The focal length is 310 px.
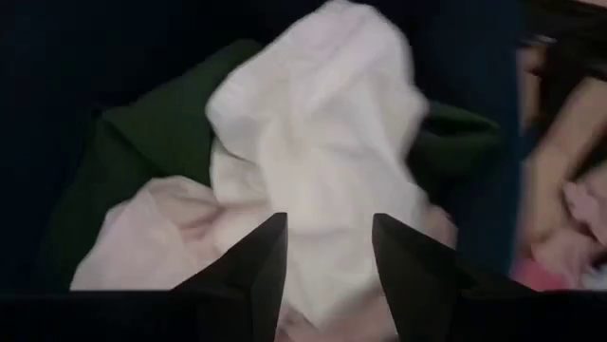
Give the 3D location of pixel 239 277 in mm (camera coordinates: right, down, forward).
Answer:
(-13, 21, 62)

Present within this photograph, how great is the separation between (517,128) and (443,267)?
13.9 centimetres

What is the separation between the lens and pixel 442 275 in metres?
0.065

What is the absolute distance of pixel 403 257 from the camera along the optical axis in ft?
0.271

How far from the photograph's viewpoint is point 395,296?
0.088 meters

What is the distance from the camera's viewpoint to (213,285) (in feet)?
0.192

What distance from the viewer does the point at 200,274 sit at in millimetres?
64

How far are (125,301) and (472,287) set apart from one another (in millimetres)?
58

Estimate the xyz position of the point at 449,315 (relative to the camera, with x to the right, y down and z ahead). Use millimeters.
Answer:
(29, 29, 63)

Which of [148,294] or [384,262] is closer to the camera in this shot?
[148,294]

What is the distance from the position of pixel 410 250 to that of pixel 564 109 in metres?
0.249

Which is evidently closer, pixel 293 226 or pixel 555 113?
pixel 293 226

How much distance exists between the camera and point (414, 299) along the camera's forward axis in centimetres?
7.7

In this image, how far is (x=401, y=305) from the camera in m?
0.085

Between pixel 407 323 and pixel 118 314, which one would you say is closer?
pixel 118 314

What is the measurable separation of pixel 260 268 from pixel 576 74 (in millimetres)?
272

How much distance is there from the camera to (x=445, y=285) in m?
0.063
